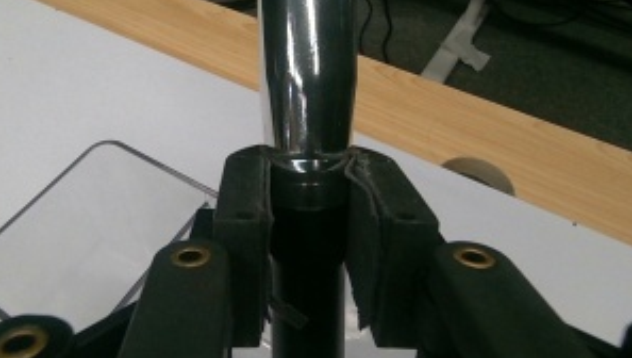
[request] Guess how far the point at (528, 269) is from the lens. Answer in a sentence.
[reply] The point at (528, 269) sits 25.0 cm from the camera.
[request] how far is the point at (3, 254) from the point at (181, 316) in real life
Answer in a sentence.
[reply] The estimated distance from the point at (3, 254) to the point at (181, 316) is 9.9 cm.
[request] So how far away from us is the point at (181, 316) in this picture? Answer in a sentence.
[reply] The point at (181, 316) appears at a camera distance of 5.9 cm.
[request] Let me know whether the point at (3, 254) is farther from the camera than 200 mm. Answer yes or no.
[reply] no
